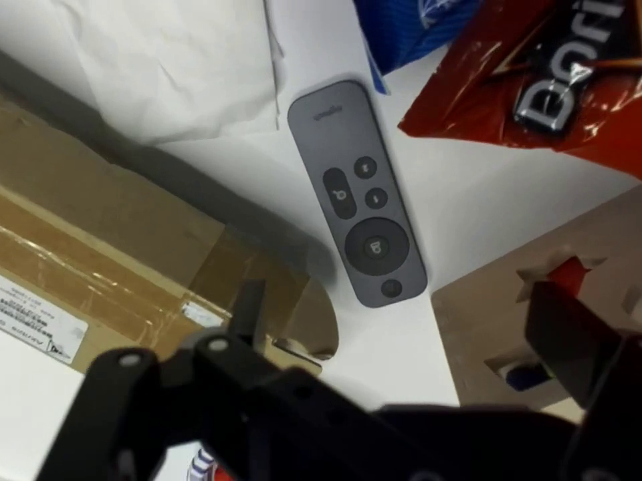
To move the red bag at (574, 101) away from the middle of the image, do I slide it left or right? -> Right.
With columns numbered from the left edge, is the column shift that would bring the red bag at (574, 101) to the centre negative or positive? -> Negative.
If a pan meant to centre the carton at (92, 206) went the wrong way, which edge of the view would the carton at (92, 206) drift toward, left or right? -> Left.
